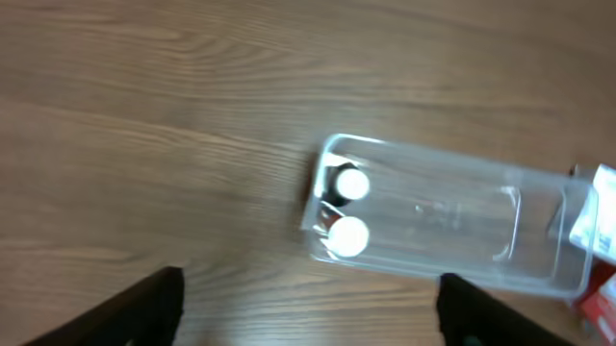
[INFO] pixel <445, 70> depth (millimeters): 434
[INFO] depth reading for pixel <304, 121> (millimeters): 409
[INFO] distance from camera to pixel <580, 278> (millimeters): 450
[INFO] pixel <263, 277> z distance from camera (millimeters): 400
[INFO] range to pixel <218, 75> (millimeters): 397
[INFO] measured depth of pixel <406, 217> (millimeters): 424
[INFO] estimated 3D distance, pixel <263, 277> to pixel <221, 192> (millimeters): 121
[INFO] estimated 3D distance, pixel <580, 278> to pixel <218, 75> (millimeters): 584
